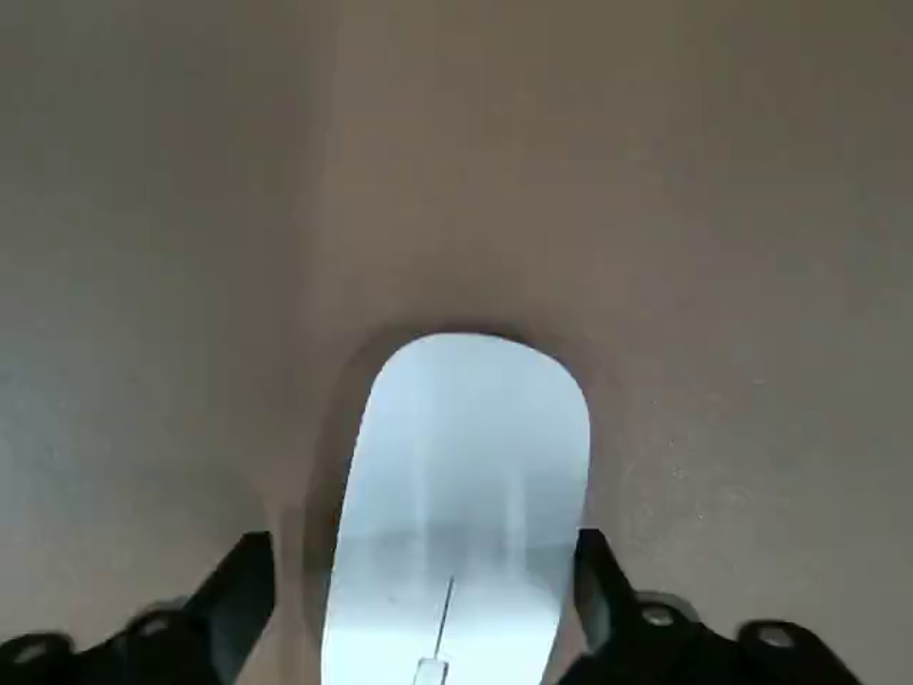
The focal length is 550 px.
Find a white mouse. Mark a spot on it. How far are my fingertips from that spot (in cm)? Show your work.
Where the fingertips would meet: pixel (428, 538), depth ~ 15.6 cm
White mouse: pixel (467, 485), depth ~ 13.3 cm
Forward = object depth - fingertip depth = 13.3 - 15.6 = -2.3 cm
Right of the fingertips ~ 1.1 cm
Down from the fingertips ~ -2.1 cm
Distance = sqrt(forward**2 + right**2 + down**2) = sqrt((-2.3)**2 + 1.1**2 + (-2.1)**2) = 3.3 cm
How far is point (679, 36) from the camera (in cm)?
13.6
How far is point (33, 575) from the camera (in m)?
0.146
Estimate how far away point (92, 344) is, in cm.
14.0
